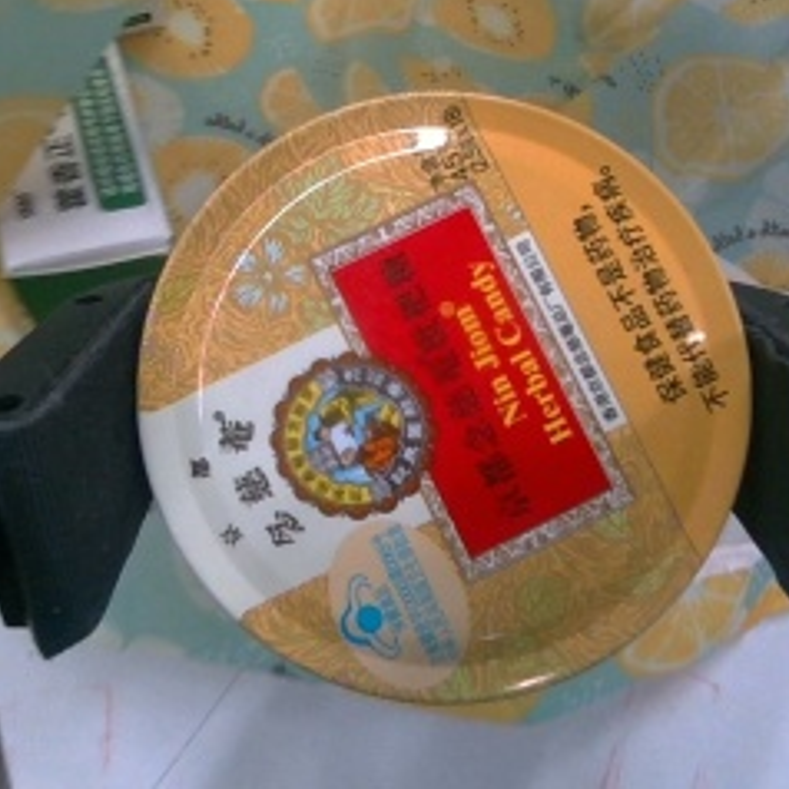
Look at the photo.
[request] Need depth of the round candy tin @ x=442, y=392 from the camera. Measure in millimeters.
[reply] The camera is 82 millimeters from the round candy tin @ x=442, y=392.
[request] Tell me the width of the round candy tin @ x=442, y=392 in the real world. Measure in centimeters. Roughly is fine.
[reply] The round candy tin @ x=442, y=392: about 7 centimeters.
